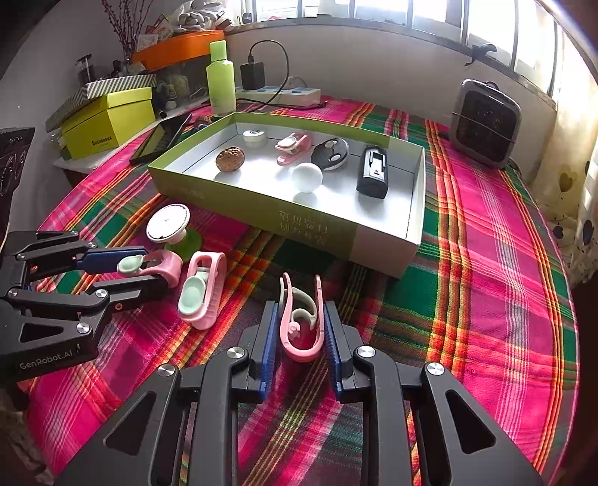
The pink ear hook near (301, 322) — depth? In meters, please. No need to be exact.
Its depth is about 0.11 meters.
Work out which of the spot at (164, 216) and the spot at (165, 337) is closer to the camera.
The spot at (165, 337) is in front.
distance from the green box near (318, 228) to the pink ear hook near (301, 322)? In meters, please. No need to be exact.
My estimate is 0.06 meters.
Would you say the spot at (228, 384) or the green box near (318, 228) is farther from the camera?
The more distant is the green box near (318, 228).
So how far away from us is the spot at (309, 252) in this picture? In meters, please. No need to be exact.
Roughly 0.16 meters.
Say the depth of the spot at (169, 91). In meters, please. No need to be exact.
Around 0.45 meters.
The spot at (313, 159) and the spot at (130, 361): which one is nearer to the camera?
The spot at (130, 361) is closest.
